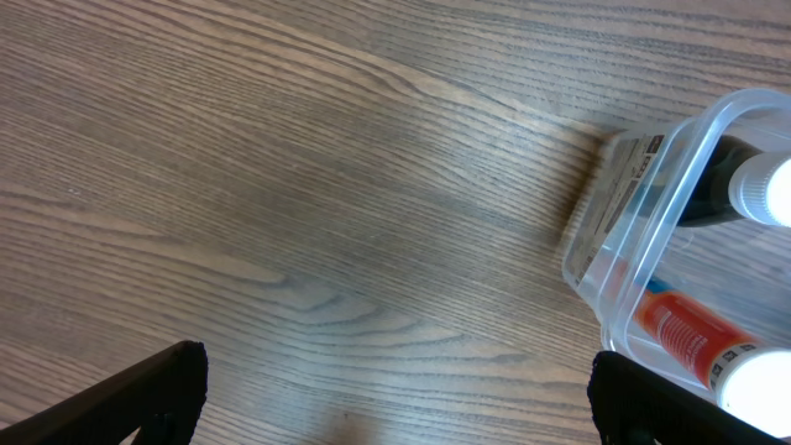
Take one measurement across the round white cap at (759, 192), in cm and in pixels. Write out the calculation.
True size ≈ 2.7 cm
Opposite edges: (759, 155), (759, 221)
Apparent size = 221 − 155 = 66 px
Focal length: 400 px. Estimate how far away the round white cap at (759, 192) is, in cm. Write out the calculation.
Depth = focal length × true size ÷ apparent size = 400 × 2.7 ÷ 66 = 16.4 cm
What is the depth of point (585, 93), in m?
0.256
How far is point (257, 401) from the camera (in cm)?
30.6
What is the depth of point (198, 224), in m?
0.282
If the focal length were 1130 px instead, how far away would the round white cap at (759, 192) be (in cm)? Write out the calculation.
Depth = focal length × true size ÷ apparent size = 1130 × 2.7 ÷ 66 = 46.2 cm
